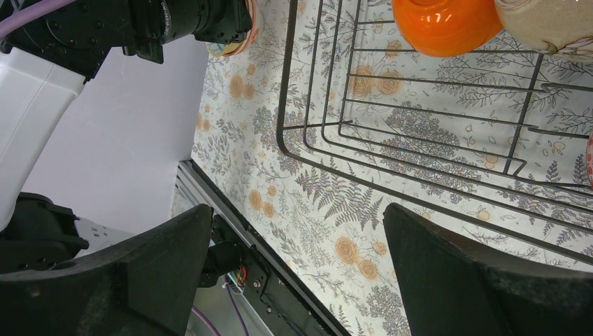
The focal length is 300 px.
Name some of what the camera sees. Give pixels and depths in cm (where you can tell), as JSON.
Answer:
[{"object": "dish rack", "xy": [283, 105]}, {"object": "beige bowl", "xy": [552, 21], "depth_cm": 17.6}, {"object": "orange bowl", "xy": [444, 24], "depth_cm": 25.6}]

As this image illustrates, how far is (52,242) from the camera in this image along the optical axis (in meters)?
0.316

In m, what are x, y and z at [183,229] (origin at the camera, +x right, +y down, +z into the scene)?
(-0.043, 0.022, 0.113)

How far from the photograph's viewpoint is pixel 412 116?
1.150 ft

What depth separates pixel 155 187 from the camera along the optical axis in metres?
0.793

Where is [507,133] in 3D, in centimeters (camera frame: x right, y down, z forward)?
(20.0, -3.7, 28.8)

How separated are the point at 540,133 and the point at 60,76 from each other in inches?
16.41

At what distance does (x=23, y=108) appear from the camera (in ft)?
0.793

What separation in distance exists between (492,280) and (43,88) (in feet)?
1.046

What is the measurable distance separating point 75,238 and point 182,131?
17.69 inches

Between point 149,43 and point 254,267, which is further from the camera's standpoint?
point 254,267

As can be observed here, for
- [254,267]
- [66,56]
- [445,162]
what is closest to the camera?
[66,56]

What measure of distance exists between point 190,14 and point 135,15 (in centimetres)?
5.0

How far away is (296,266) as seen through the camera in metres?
0.522

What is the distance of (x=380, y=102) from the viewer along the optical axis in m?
0.377

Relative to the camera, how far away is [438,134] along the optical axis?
33.3 centimetres

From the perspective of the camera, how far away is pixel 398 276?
0.128 meters

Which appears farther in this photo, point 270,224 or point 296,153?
point 270,224
